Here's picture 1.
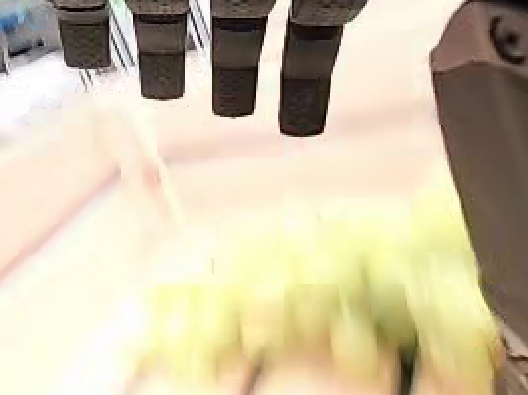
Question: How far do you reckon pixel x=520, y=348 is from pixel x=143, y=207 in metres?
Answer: 0.370

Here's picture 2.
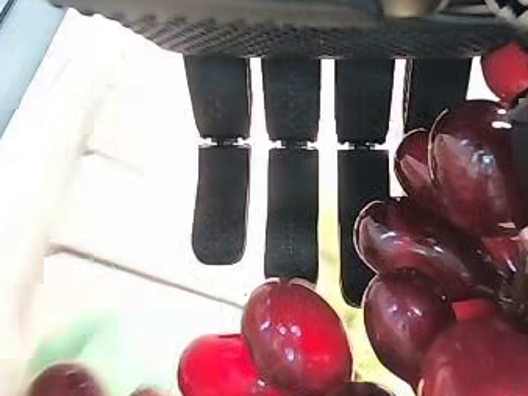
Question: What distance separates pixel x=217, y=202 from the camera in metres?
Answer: 0.131

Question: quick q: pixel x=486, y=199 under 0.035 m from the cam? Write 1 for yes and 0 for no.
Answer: 0

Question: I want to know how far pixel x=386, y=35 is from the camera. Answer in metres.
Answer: 0.074

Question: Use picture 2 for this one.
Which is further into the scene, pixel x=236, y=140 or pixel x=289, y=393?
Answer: pixel x=236, y=140

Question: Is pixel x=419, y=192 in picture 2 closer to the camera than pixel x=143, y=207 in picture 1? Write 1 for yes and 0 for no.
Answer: 1

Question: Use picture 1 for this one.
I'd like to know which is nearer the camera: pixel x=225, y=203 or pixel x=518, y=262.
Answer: pixel x=518, y=262

